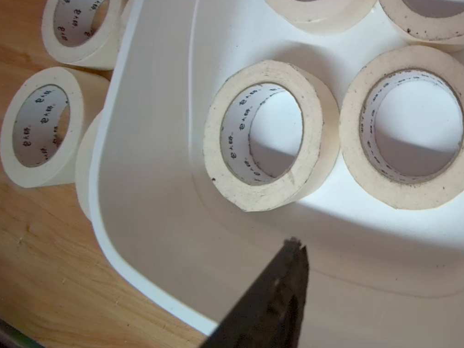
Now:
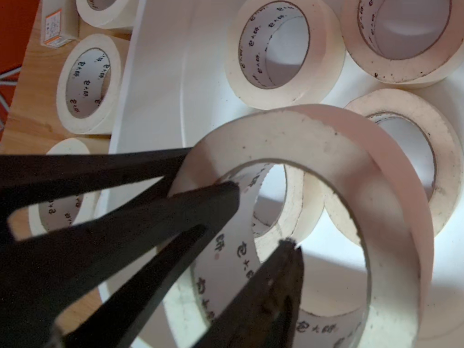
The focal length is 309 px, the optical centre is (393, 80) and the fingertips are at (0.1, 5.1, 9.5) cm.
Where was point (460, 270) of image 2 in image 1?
out of view
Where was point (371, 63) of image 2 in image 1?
[405, 18]
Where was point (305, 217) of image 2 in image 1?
[321, 166]
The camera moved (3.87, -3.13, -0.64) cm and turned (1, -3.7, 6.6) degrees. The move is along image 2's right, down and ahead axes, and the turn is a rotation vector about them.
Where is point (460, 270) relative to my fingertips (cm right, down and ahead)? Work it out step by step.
Match in image 1: out of view, so can't triangulate
Depth by eye: about 24.2 cm
Right of the camera: about 5.3 cm
Down from the camera: about 13.9 cm
From the fingertips = (right, down, depth) - fingertips = (5.3, 13.9, 24.2) - (0.1, 5.1, 9.5) = (5.2, 8.8, 14.7) cm
Would closing now pinch that exact spot? no
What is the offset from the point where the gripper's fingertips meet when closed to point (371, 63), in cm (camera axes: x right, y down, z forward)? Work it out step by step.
Match in image 1: (405, 18)
Lens distortion: small
With the camera's turn undone = (405, 18) rotated by (-1, 3.7, -6.6) degrees = (418, 21)
Shift in x = 418 - 371 = 47 px
Pixels from centre = 418 - 393 = 25 px
Depth = (focal length * move right - pixels from centre * move ahead) / shift = (309 * 3.87 - 25 * (-0.64)) / 47 = (1195.83 - (-16)) / 47 = 1211.83 / 47 = 25.8 cm
Right of the camera = (x - centre x) * depth / focal length = (371 - 393) * 25.8 / 309 = -1.8 cm
Down from the camera = (y - centre y) * depth / focal length = (63 - 80) * 25.8 / 309 = -1.4 cm
From the fingertips = (right, down, depth) - fingertips = (-1.8, -1.4, 25.8) - (0.1, 5.1, 9.5) = (-1.9, -6.5, 16.3) cm
Would closing now pinch that exact spot? no
